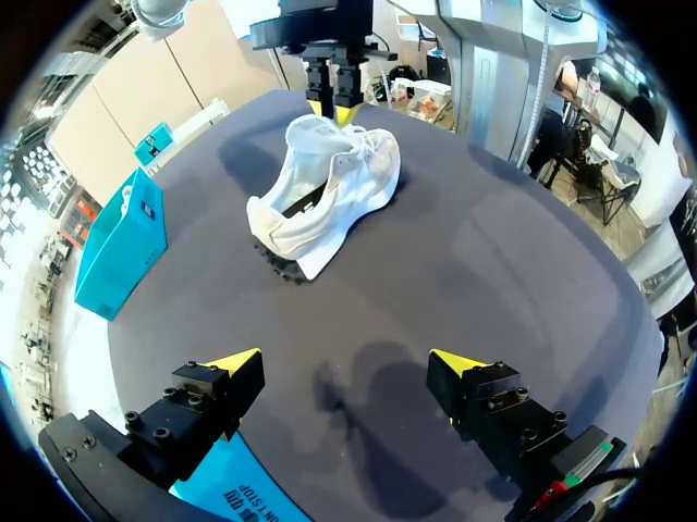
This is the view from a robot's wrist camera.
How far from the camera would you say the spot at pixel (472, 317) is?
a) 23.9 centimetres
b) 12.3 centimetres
a) 23.9 centimetres
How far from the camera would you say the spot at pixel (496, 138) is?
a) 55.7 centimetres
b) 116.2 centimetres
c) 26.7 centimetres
a) 55.7 centimetres
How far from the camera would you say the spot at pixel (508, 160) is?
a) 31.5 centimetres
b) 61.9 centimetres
b) 61.9 centimetres
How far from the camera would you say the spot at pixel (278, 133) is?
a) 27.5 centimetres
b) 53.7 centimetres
b) 53.7 centimetres
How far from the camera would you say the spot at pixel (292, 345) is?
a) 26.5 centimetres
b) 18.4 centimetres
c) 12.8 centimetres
a) 26.5 centimetres
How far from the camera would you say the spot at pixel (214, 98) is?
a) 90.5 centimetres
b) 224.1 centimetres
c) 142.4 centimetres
c) 142.4 centimetres
